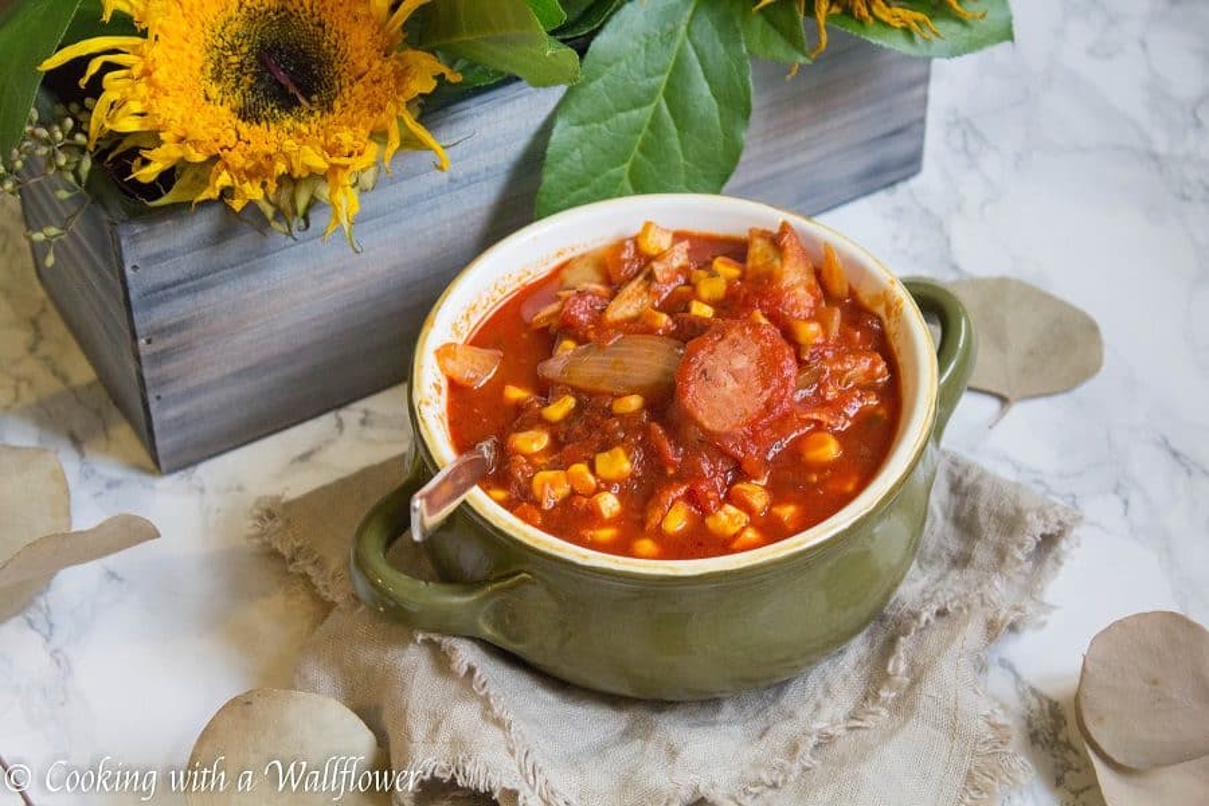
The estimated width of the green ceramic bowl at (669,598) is 17.1 cm.
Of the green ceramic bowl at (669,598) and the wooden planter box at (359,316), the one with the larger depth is the wooden planter box.
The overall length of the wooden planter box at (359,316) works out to 27.6 cm.
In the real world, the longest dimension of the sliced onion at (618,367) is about 4.0 cm.
